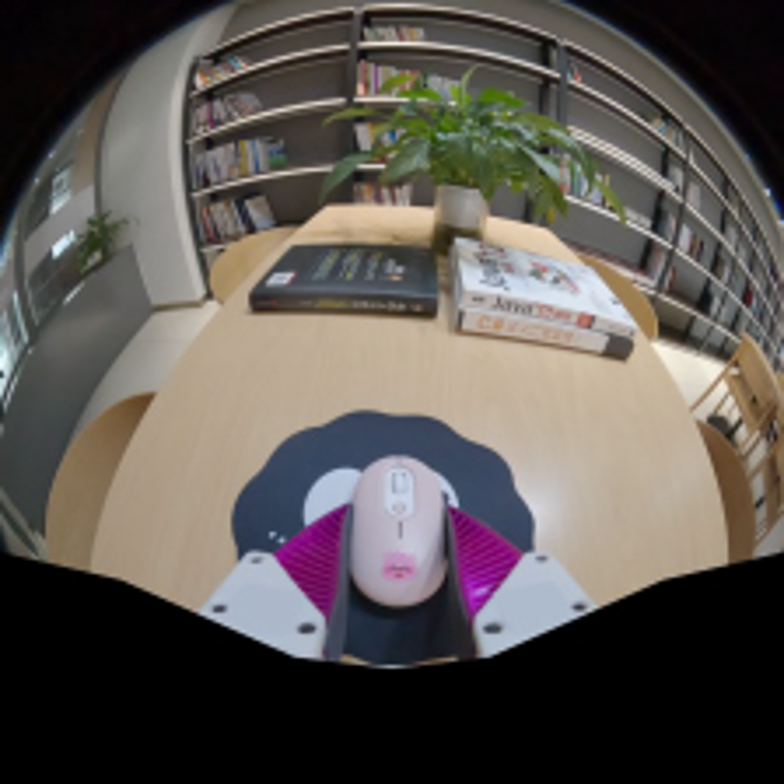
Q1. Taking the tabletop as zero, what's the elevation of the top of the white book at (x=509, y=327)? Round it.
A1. 1 inch

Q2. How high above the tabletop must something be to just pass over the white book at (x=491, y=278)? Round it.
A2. 2 inches

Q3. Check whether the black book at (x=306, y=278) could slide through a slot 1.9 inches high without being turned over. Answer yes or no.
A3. yes

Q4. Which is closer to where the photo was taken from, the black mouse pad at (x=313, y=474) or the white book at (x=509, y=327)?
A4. the black mouse pad

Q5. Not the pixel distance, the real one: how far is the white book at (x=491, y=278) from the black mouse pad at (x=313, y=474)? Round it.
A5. 12 inches

